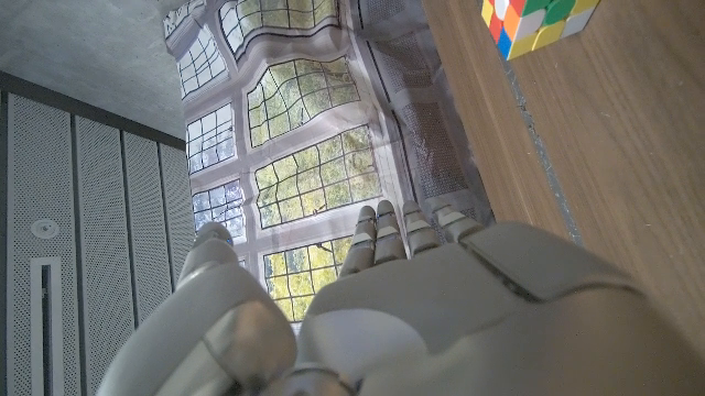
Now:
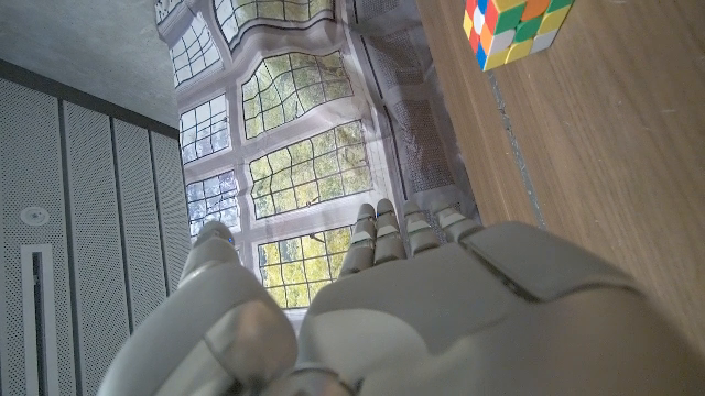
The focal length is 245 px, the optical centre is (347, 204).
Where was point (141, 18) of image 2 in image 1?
[150, 32]
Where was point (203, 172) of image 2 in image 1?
[208, 181]
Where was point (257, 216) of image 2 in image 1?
[262, 225]
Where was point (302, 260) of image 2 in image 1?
[309, 270]
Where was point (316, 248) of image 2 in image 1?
[324, 257]
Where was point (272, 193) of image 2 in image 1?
[278, 201]
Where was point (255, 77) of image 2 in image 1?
[260, 85]
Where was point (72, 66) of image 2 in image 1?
[84, 82]
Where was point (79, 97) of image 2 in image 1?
[91, 111]
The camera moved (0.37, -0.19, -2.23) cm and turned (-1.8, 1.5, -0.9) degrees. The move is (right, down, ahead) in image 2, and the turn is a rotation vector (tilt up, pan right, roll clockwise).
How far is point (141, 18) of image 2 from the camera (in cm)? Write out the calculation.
Match in image 1: (150, 32)
Lens distortion: small, but non-square pixels can throw off triangulation
Depth ≈ 97.2 cm
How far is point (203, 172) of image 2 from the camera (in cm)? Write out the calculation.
Match in image 1: (208, 181)
Lens distortion: small
With the camera's turn undone = (208, 181) rotated by (1.8, -1.5, 0.9) degrees = (199, 171)
Shift in x = 199 − 203 = -4 px, too small to triangulate
Depth ≈ 78.0 cm
